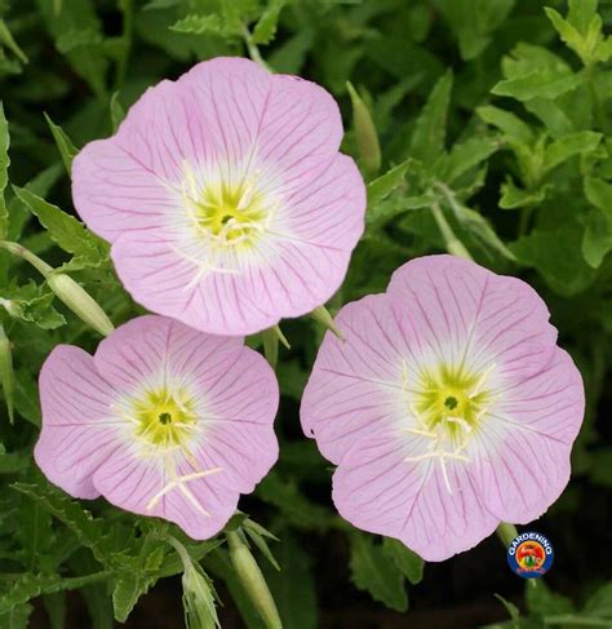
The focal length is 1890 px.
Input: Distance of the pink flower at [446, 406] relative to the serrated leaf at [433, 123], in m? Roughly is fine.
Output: The distance is about 0.08 metres.
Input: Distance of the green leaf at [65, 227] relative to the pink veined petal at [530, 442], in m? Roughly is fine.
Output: The distance is about 0.09 metres.
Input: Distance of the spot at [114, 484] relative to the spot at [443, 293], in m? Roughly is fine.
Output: The distance is about 0.07 metres.
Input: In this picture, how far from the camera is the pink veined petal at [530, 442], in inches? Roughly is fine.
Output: I'd estimate 14 inches.
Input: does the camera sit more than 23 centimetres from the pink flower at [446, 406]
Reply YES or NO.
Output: YES
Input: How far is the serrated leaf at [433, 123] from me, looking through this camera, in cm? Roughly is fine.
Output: 40 centimetres or so.
